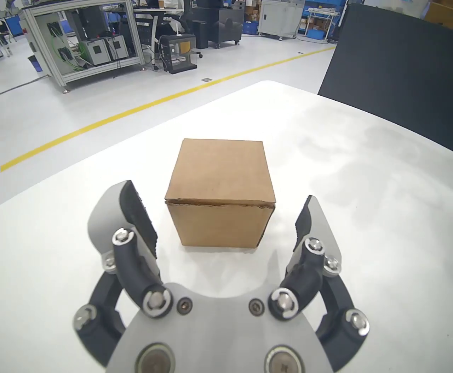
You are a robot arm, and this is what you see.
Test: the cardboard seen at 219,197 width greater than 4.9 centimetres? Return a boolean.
true

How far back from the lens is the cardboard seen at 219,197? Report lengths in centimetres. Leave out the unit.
12.4

